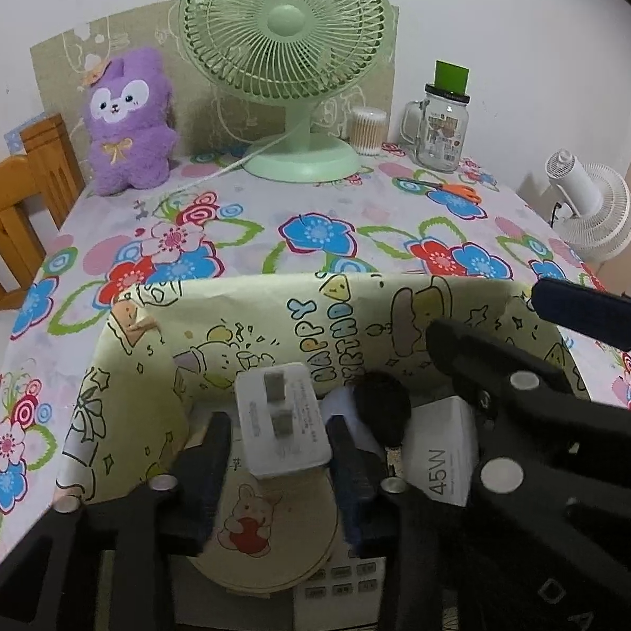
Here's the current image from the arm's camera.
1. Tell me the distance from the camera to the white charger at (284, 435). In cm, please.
It's roughly 10.1 cm from the lens.
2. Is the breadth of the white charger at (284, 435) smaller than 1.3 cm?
No
